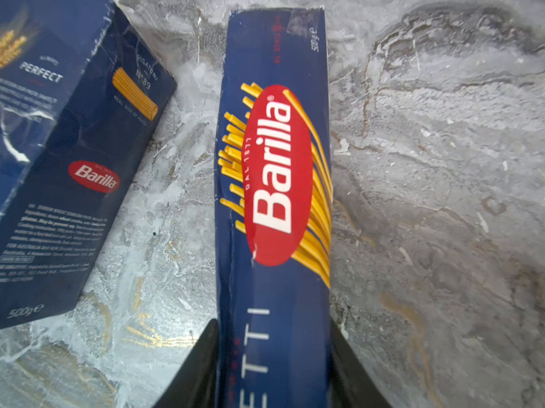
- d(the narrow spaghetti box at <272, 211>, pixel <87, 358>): 7.4 inches
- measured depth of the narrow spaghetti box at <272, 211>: 3.5 inches
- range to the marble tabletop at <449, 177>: 6.5 inches
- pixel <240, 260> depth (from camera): 3.3 inches
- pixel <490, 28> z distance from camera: 7.2 inches
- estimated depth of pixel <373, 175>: 6.7 inches
